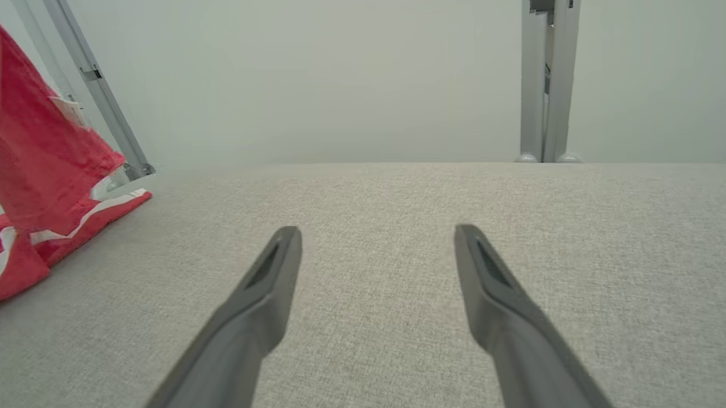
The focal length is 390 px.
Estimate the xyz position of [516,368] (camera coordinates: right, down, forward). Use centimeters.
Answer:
(2.8, 3.0, 7.0)

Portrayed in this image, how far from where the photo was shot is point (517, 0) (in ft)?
1.82

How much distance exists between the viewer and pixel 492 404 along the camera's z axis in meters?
0.18

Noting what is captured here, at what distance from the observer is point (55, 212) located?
1.106 ft

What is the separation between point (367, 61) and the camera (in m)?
0.69

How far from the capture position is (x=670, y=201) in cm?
28.6

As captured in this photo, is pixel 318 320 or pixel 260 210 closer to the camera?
pixel 318 320

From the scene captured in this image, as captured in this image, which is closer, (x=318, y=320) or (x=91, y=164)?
(x=318, y=320)

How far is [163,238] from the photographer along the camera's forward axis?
385 millimetres

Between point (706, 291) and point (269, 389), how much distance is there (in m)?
0.25

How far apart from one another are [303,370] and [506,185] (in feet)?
0.79

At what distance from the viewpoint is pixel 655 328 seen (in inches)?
7.66

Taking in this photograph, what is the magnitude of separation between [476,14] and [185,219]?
50.4 cm

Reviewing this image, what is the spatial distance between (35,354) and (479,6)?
2.155 feet

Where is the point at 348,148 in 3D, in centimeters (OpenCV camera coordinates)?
(-2.9, -11.5, 79.9)

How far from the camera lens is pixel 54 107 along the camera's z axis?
0.32 m

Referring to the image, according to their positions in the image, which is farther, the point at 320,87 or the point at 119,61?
the point at 119,61
